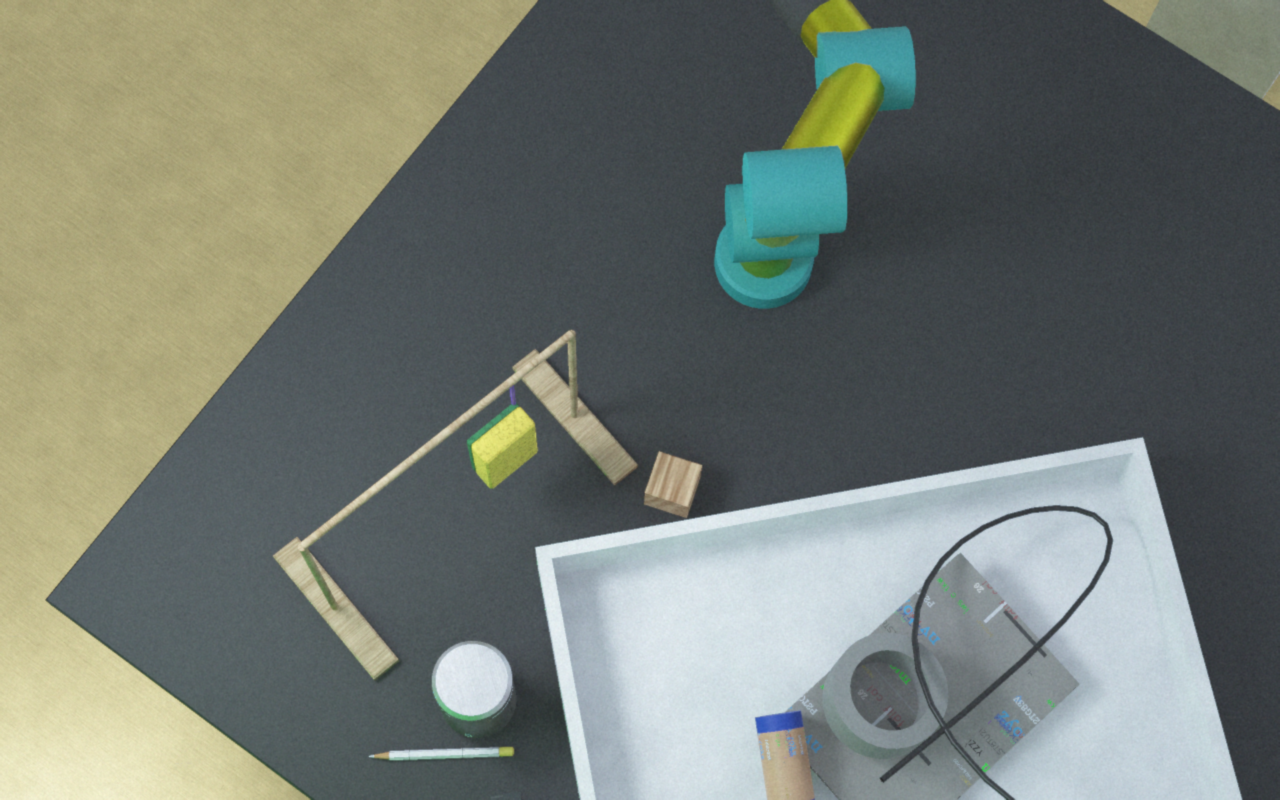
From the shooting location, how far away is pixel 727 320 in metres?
2.205

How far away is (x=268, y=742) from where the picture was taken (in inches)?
81.30

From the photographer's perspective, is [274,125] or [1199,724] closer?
[1199,724]

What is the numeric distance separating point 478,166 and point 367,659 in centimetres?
53.3

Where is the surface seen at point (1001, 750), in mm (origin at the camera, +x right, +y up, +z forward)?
(344, -334, 2050)

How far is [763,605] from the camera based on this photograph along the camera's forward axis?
6.927 ft

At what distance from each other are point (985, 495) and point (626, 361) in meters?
0.385

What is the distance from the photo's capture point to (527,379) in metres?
2.169

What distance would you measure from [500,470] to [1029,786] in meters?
0.591

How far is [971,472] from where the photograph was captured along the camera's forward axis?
2.082 meters

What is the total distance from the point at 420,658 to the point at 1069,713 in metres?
0.632

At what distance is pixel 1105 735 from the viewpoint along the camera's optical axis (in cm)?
207.8

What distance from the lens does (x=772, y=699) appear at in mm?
2083

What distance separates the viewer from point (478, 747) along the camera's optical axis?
2067 millimetres

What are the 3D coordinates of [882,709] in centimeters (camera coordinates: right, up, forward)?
(23.1, -29.5, 204.9)

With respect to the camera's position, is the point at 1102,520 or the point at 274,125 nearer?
the point at 1102,520

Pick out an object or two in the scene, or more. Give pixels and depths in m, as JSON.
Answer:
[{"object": "cube", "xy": [672, 484], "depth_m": 2.104}, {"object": "pencil", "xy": [446, 753], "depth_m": 2.057}]

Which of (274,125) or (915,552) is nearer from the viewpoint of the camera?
(915,552)
